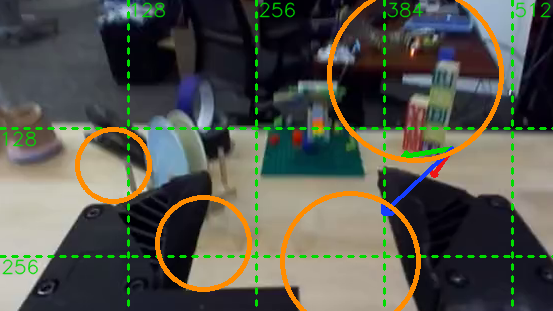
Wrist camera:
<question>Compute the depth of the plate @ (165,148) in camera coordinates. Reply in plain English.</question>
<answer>18.7in from the camera.</answer>
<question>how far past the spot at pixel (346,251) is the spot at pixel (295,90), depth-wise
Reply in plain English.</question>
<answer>That's about 6.9in.</answer>
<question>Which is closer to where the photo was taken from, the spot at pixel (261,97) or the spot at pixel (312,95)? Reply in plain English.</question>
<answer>The spot at pixel (312,95) is the nearer one.</answer>
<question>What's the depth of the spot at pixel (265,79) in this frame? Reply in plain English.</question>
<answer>About 80.5in from the camera.</answer>
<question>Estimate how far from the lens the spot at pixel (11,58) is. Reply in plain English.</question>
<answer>Maybe 167.2in.</answer>
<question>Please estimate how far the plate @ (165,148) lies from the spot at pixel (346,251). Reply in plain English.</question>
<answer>They're about 10.1in apart.</answer>
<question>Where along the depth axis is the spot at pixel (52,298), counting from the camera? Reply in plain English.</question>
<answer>About 4.1in.</answer>
